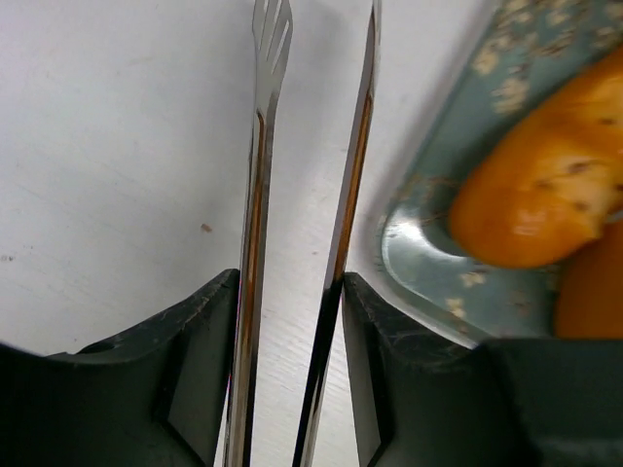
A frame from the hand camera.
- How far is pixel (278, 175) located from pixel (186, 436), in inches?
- I'd say 7.1in.
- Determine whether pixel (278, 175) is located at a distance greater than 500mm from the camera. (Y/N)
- N
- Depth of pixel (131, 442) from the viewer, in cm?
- Approximately 6.5cm.
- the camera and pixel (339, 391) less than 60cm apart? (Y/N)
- Y
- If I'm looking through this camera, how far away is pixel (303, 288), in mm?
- Close to 252mm.
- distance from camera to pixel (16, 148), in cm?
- Roughly 22.6cm.
